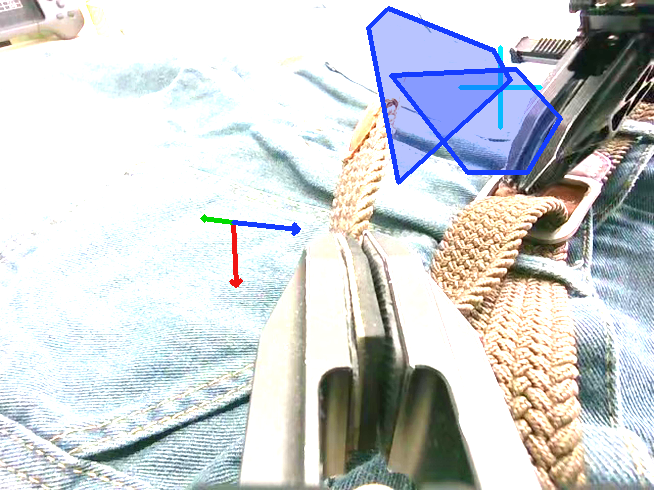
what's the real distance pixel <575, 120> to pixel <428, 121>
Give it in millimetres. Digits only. 121
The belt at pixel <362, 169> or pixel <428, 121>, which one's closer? belt at pixel <362, 169>
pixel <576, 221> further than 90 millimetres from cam Yes.
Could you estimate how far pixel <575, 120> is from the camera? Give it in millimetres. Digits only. 169
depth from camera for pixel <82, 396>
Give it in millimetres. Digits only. 137
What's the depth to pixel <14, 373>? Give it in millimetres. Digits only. 144
